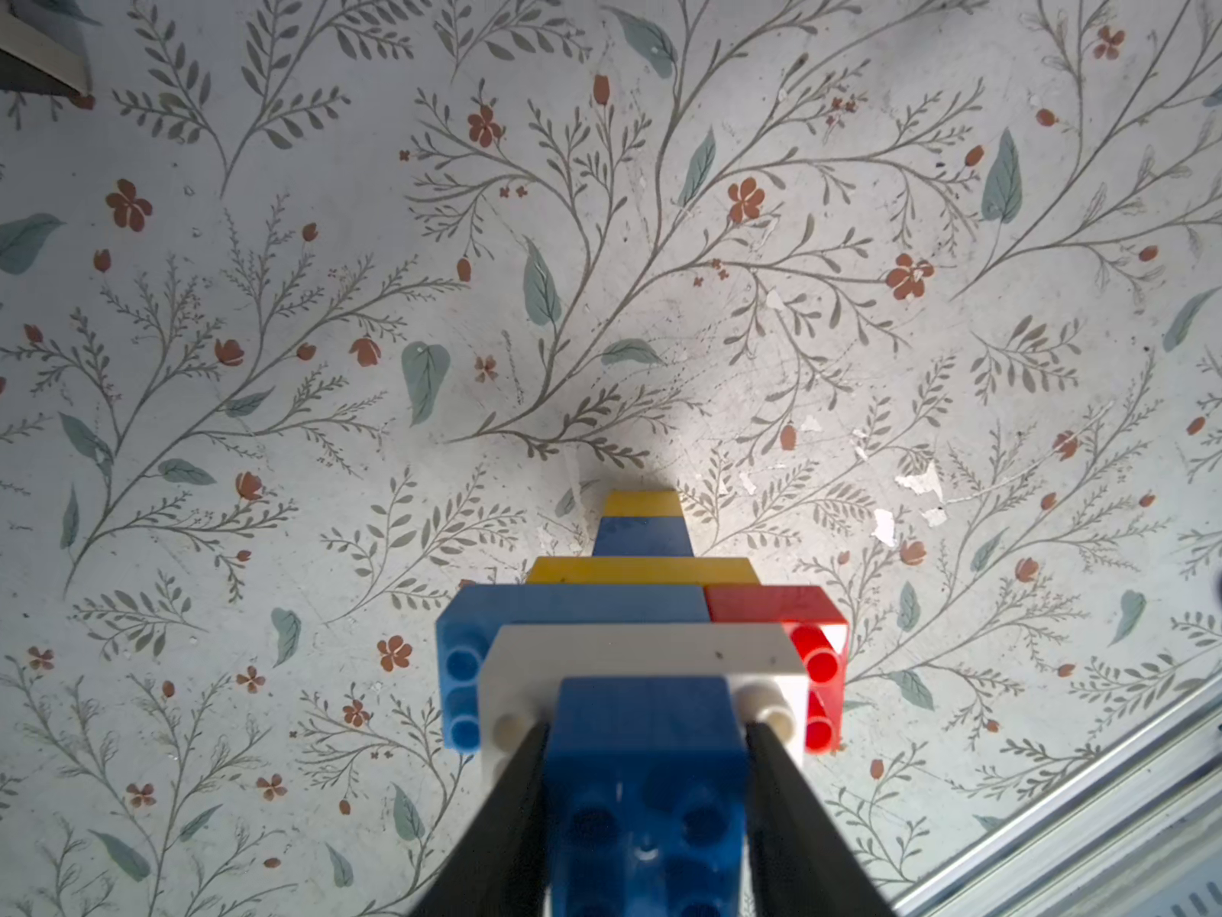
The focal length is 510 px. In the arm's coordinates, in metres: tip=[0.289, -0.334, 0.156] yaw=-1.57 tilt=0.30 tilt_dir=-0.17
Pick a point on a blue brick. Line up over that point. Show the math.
Blue brick: at (643, 756)
Where the gripper would land: (644, 749)
Offset right in the picture ≈ -0.001 m
Offset up in the picture ≈ 0.013 m
Picture right, in the arm's axes = (cos(yaw), sin(yaw)) = (cos(-1.57), sin(-1.57)) = (0.001, -1.000)
Picture up, in the arm's axes = (-sin(yaw), cos(yaw)) = (1.000, 0.001)
Move = offset right * picture right + offset up * picture up = -0.001 * (0.001, -1.000) + 0.013 * (1.000, 0.001) = (0.013, 0.001) m
Goal = tip + move = (0.289, -0.334) + (0.013, 0.001) = (0.302, -0.333) m
Distance to move = sqrt(0.013^2 + 0.001^2) = 0.013 m
Already lined up (within 0.02 m)? 0.013 < 0.02, so yes
